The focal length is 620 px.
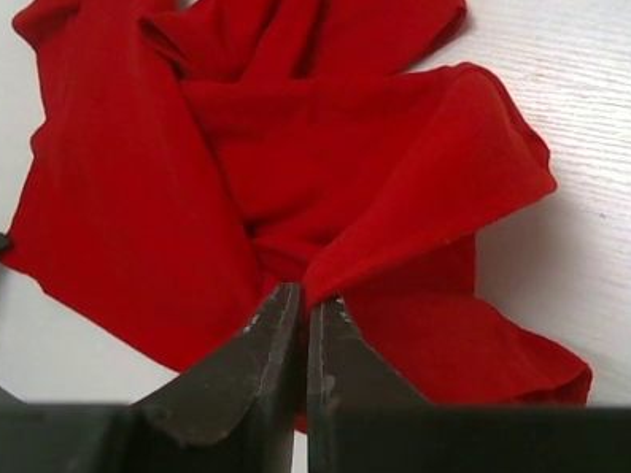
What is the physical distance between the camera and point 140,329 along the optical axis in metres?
0.406

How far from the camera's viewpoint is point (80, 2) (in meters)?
0.481

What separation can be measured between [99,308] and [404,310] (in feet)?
0.878

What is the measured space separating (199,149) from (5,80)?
10.50 inches

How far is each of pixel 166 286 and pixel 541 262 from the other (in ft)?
0.717

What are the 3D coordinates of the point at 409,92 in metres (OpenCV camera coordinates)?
(0.047, -0.072, 0.311)

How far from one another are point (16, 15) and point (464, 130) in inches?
17.24

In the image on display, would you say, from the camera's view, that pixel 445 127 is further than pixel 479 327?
No

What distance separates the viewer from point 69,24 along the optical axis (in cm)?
48.9

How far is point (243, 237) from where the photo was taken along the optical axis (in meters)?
0.356

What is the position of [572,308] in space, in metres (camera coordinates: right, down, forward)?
(0.120, 0.034, 0.287)

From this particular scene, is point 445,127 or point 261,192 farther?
point 261,192

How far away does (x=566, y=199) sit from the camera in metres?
0.295

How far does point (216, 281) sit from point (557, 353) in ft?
0.605

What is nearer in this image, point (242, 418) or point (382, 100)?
point (242, 418)

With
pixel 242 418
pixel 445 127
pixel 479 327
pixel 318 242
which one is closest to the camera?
pixel 242 418

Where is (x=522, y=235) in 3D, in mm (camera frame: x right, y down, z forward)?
(102, 0, 303)

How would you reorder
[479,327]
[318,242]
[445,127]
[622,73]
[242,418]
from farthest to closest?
[318,242]
[622,73]
[479,327]
[445,127]
[242,418]

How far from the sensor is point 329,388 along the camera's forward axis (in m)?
0.086

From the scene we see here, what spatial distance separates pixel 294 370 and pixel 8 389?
0.435 meters

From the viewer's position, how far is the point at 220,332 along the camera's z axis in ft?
1.194

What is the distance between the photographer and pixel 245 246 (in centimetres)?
35.3

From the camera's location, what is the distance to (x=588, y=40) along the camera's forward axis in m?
0.298
